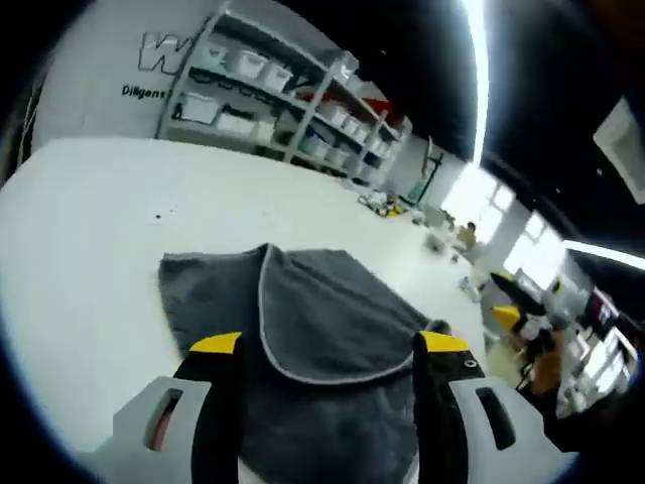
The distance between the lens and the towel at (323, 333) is 217 mm.
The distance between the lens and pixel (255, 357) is 157 mm.
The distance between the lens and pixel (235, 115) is 2108 mm.
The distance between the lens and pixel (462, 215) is 4851 mm.
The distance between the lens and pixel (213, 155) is 672 mm.
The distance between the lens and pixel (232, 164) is 672 mm.
